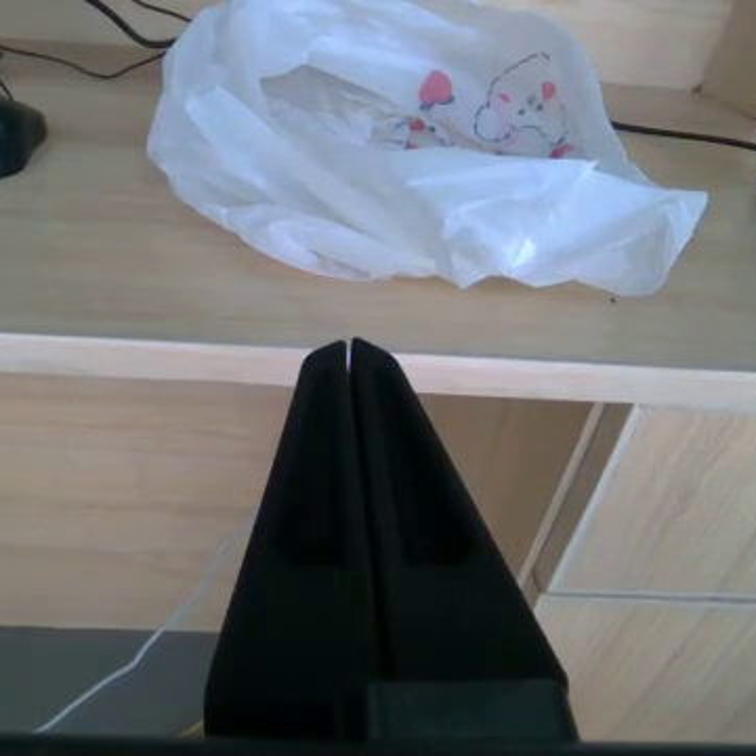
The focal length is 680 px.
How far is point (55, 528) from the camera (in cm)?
100.5
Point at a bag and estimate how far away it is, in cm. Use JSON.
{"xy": [349, 179], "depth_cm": 27.4}
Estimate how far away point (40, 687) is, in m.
1.077
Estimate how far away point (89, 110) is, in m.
0.472
